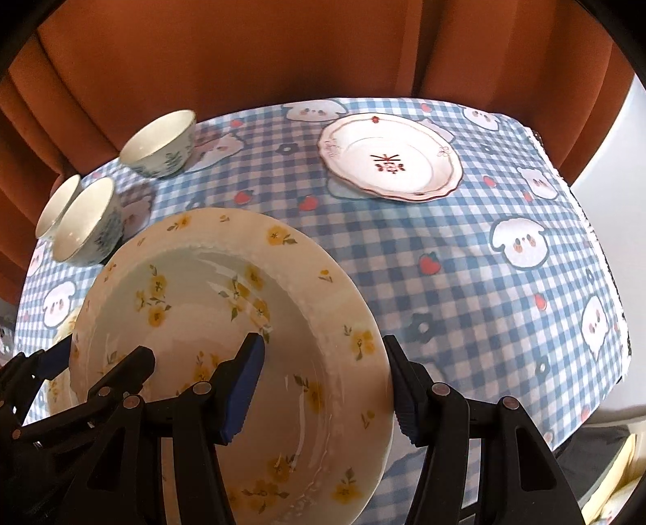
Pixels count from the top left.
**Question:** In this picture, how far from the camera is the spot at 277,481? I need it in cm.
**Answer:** 8.3 centimeters

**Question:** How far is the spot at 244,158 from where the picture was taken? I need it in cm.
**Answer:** 31.3 centimeters

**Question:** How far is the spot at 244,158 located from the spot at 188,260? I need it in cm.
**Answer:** 23.6 centimeters

